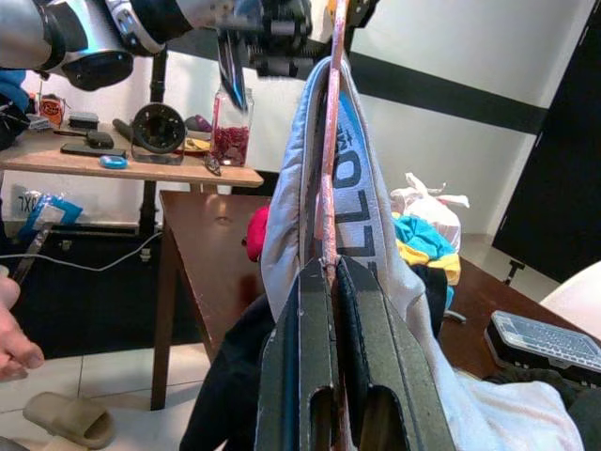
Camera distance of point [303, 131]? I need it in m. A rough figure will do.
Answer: Approx. 0.14 meters
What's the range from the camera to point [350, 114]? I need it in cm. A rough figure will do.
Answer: Approx. 15 centimeters
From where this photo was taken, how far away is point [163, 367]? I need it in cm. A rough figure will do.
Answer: Approx. 106 centimeters
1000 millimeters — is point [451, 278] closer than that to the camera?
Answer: Yes
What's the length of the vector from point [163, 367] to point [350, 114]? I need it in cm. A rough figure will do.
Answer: Approx. 110 centimeters
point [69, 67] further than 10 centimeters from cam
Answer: Yes
